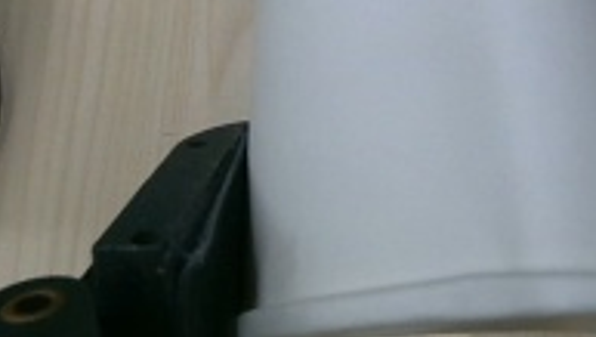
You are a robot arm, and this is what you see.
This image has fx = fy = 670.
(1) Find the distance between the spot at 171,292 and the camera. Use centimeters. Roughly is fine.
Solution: 7 cm
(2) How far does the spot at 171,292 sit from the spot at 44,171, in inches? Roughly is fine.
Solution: 7 in
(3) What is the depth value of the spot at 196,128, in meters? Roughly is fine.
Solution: 0.22 m
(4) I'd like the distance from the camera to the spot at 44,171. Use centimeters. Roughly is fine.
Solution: 24 cm
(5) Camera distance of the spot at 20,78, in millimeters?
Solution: 250 mm
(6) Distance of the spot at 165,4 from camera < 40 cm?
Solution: yes
